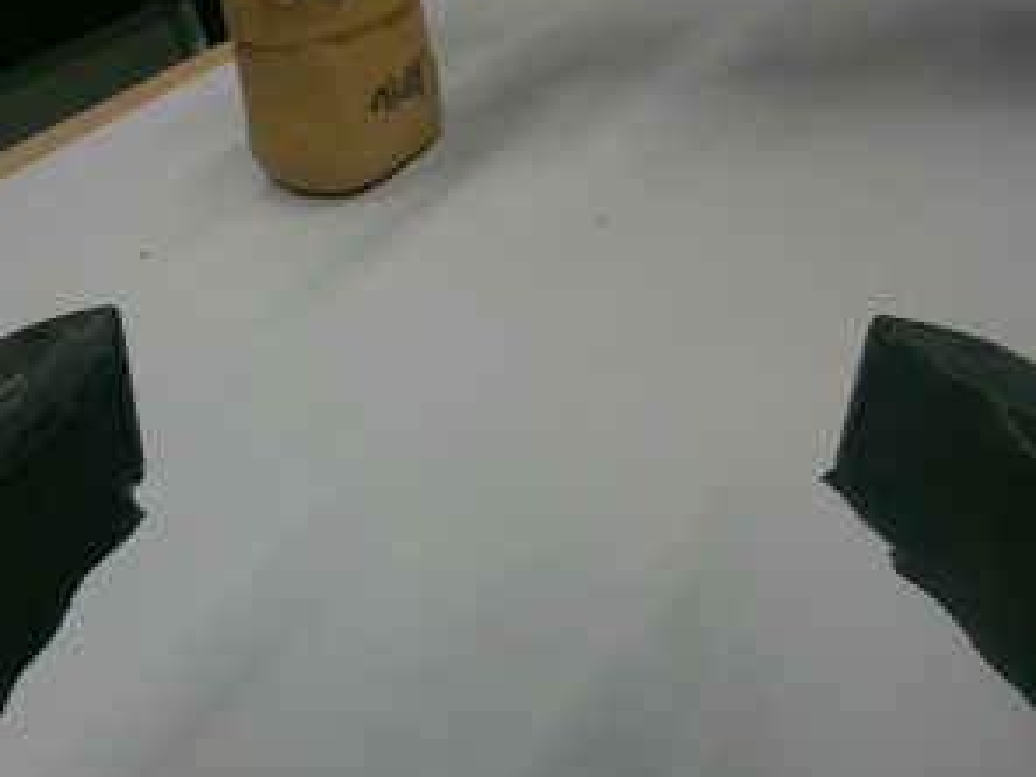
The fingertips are 6.9 cm off the table.
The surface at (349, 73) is 4.7 cm above the table.
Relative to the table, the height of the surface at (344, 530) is 0.0 cm.
